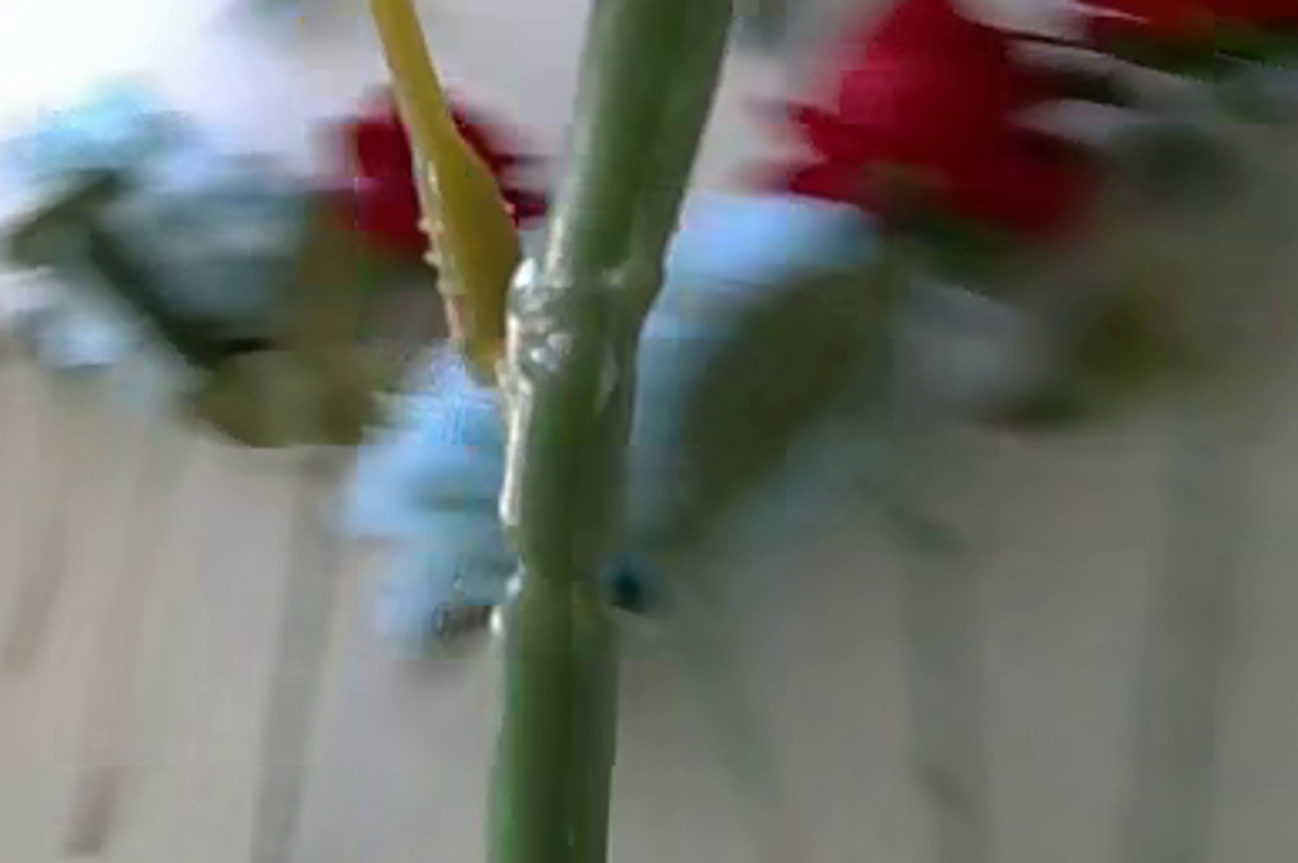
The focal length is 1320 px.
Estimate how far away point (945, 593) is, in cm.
35.8
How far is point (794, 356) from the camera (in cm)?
36.8
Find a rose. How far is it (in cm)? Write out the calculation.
Position in the image: (928, 105)
Edge pixels: (919, 214), (973, 21)
Size in pixels = sqrt((973 - 919)^2 + (214 - 21)^2) = 200 px
Actual size: about 5.2 cm
Distance from the camera = focal length * actual size / size in pixels = 1320 * 5.2 / 200 = 34.3 cm
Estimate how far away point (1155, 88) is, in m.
0.365
